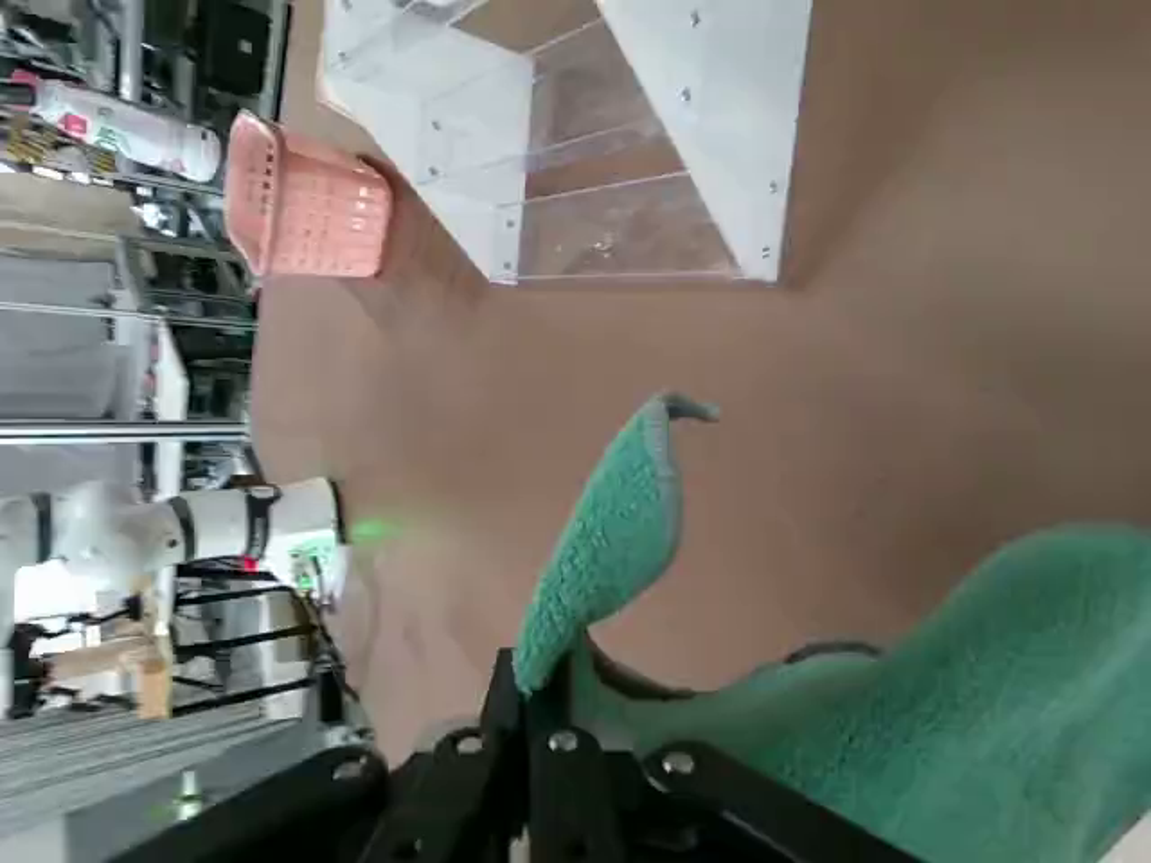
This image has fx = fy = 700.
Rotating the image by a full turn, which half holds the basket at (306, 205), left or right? Left
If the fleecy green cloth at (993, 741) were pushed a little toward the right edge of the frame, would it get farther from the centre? Yes
